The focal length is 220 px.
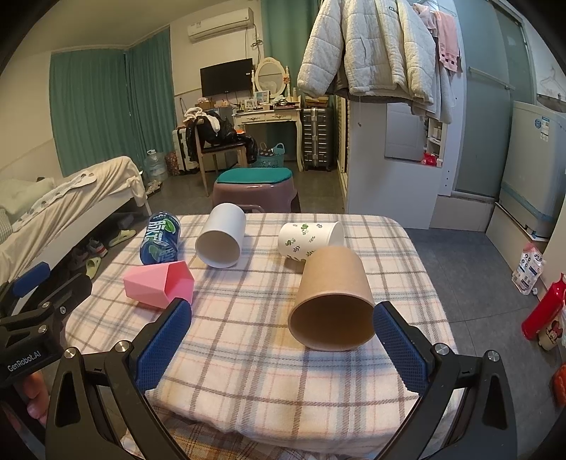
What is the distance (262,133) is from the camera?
7.761 ft

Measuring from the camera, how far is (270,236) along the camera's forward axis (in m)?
0.39

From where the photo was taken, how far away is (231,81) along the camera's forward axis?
2.16 meters

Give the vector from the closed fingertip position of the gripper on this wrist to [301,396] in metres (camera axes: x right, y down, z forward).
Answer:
(0.016, 0.113, 0.036)

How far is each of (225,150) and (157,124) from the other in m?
2.08

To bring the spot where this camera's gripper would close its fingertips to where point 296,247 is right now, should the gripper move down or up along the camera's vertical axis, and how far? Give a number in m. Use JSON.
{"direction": "up", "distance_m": 0.023}

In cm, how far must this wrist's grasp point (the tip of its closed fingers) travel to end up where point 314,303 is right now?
12.1

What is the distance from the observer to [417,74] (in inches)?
22.73

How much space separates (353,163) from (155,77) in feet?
10.91

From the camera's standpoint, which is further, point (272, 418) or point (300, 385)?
point (300, 385)

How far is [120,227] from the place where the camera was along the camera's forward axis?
1.51m

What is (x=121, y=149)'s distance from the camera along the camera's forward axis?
2541mm

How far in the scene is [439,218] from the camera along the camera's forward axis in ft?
3.97

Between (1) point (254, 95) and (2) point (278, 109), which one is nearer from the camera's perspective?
(2) point (278, 109)

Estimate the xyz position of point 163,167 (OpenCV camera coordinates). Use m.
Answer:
(-1.615, -0.940, 2.525)

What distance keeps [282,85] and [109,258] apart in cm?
247.3

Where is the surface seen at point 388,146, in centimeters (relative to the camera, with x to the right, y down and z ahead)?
(61.2, -52.5, 107.8)

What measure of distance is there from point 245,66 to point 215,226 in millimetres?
2713

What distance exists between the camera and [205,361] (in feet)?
0.65

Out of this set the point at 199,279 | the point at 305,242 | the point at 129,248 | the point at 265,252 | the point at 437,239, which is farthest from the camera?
the point at 437,239

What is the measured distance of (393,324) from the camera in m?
0.08

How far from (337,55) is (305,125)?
143.5 centimetres

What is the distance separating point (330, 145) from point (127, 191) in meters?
2.02

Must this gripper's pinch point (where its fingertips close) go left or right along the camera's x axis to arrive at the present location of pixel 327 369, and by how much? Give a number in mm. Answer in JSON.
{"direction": "right", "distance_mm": 44}

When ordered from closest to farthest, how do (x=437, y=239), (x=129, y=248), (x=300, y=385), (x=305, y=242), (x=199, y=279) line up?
(x=300, y=385) → (x=305, y=242) → (x=199, y=279) → (x=129, y=248) → (x=437, y=239)

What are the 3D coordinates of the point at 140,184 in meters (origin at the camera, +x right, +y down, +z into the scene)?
(-1.164, -0.432, 1.470)

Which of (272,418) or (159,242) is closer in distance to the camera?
(272,418)
